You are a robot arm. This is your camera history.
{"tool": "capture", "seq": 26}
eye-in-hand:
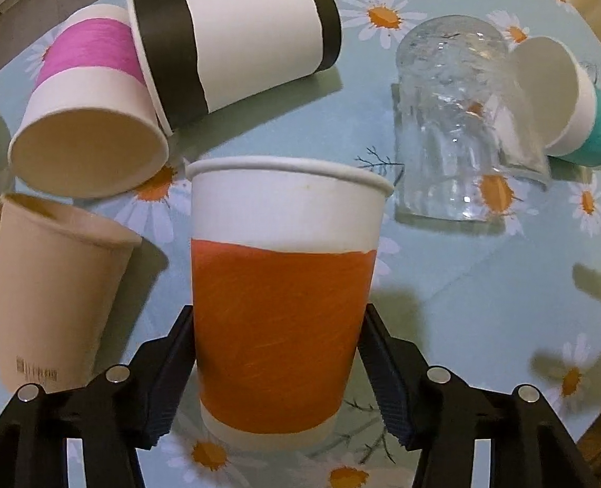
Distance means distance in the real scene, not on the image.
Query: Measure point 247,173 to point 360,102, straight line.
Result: about 11.8 cm
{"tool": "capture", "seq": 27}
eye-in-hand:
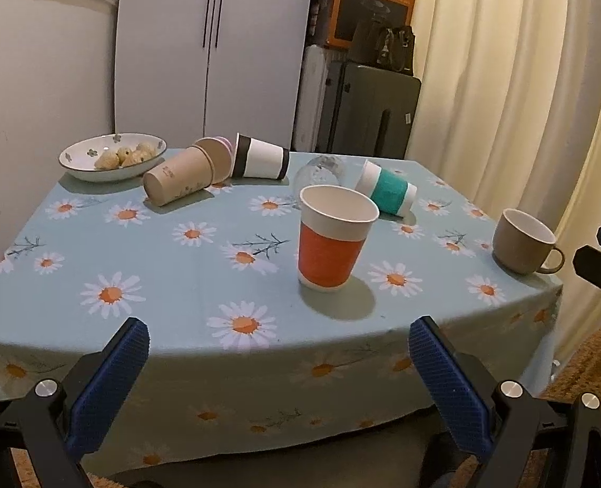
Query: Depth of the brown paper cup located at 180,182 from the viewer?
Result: about 41.1 cm
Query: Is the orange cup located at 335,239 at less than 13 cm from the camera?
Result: no
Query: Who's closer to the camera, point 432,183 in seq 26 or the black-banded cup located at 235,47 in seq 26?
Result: the black-banded cup located at 235,47 in seq 26
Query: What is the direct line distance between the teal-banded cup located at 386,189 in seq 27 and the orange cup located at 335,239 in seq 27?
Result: about 22.3 cm
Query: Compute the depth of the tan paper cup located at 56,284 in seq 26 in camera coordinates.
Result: about 9.3 cm
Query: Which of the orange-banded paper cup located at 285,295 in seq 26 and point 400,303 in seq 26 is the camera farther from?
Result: point 400,303 in seq 26
